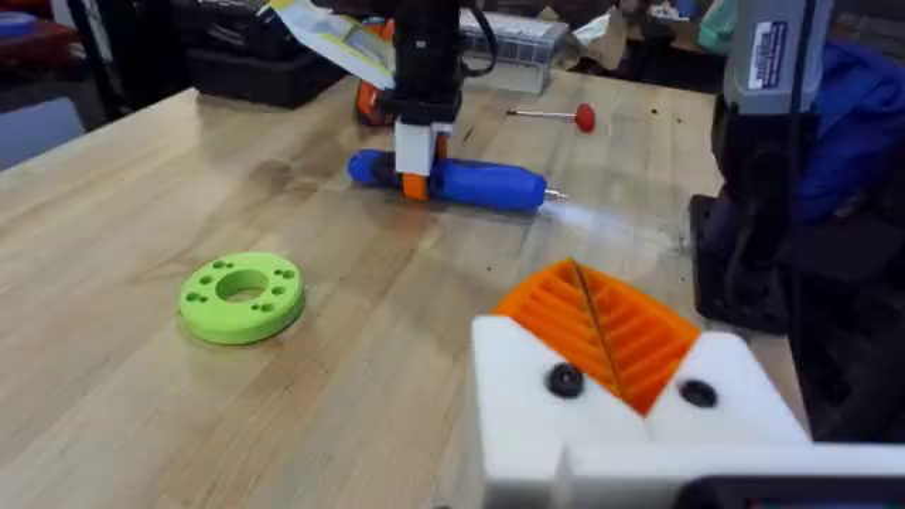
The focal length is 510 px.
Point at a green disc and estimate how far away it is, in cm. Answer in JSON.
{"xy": [243, 291], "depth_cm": 41.0}
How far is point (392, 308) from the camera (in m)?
0.41
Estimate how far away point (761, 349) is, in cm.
39.9
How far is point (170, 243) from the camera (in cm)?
45.8
